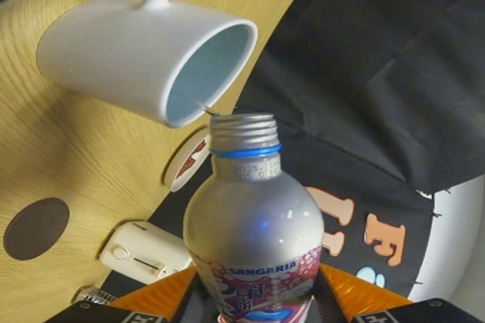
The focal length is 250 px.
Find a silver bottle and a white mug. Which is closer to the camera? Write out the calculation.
Silver bottle: pixel (252, 220), depth ≈ 9.5 cm
White mug: pixel (157, 59), depth ≈ 7.1 cm
Comparison: 7.1 < 9.5
Closer: white mug
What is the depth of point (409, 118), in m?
0.754
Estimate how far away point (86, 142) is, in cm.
18.8
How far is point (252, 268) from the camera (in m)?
0.097
